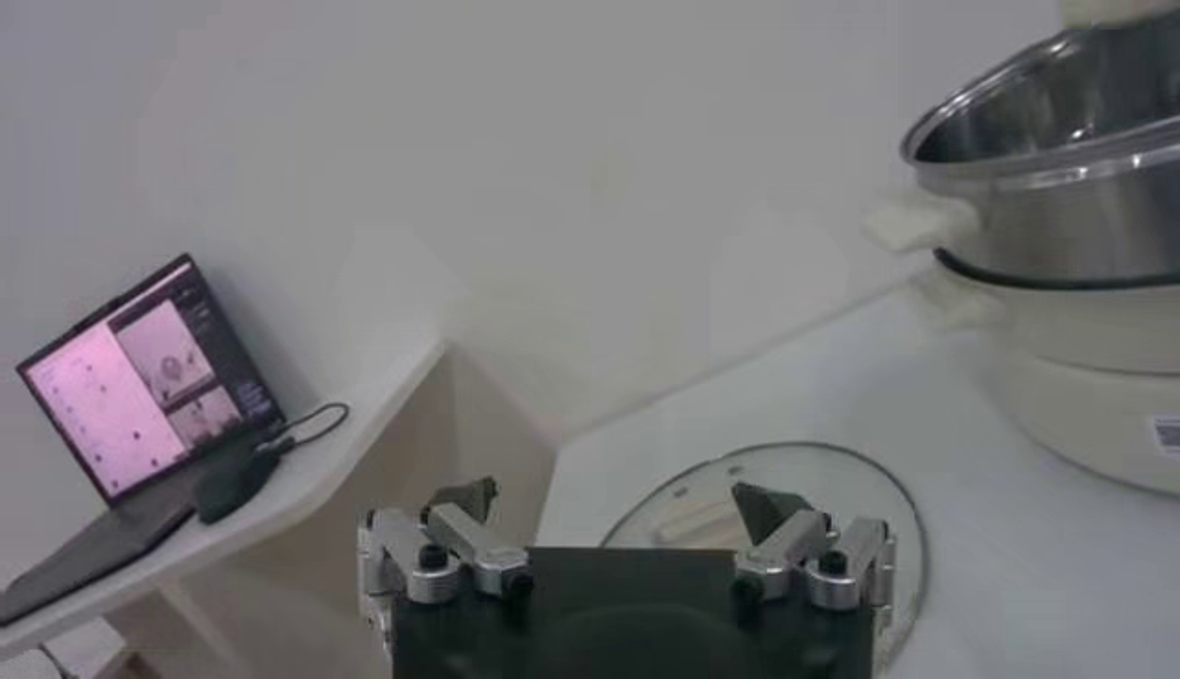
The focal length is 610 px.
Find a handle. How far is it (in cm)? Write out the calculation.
Location: (919, 220)
Edge pixels: (865, 227), (976, 210)
Size in the image = sqrt((976 - 865)**2 + (227 - 210)**2) = 112 px
Actual size ~ 6.5 cm
Depth = focal length * actual size / size in the image = 610 * 6.5 / 112 = 35.4 cm
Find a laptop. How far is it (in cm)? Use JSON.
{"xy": [144, 382], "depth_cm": 82.6}
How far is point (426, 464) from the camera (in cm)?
87.1
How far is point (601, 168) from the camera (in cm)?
69.5
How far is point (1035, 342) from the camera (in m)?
0.34
